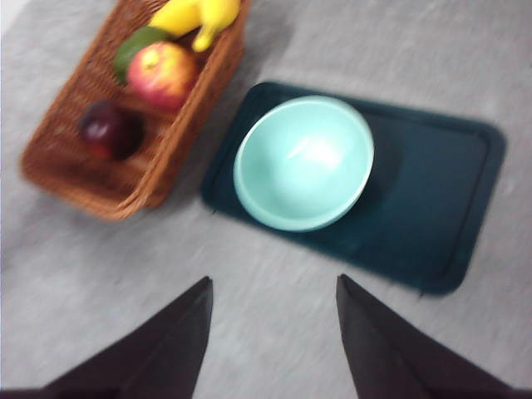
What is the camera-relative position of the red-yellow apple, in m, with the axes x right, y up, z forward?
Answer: (-0.115, 0.129, 0.392)
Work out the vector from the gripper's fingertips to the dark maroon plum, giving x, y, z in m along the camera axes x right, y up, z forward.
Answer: (-0.176, 0.106, 0.285)
